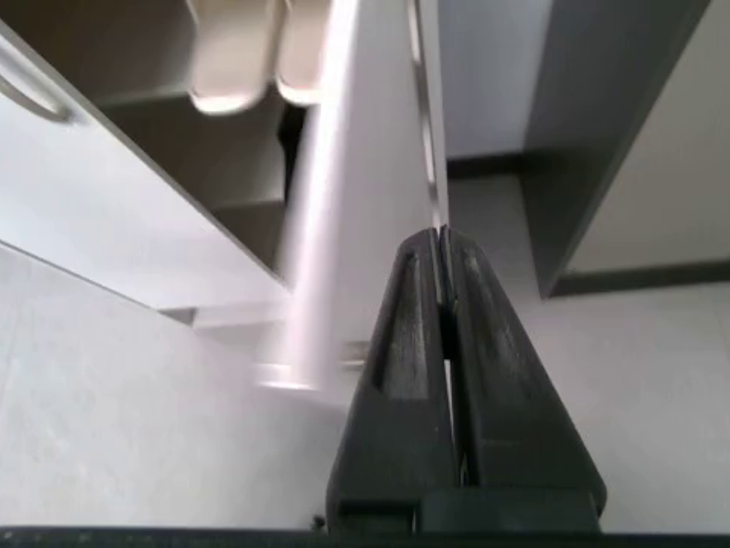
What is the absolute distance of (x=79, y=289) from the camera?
3.567ft

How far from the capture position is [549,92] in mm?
794

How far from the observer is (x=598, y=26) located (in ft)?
1.808

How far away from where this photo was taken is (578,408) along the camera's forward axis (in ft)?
3.061

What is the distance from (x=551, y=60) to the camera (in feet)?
2.510

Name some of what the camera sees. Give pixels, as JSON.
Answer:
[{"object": "door", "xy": [338, 198]}]

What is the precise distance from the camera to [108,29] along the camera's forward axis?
1.774 ft
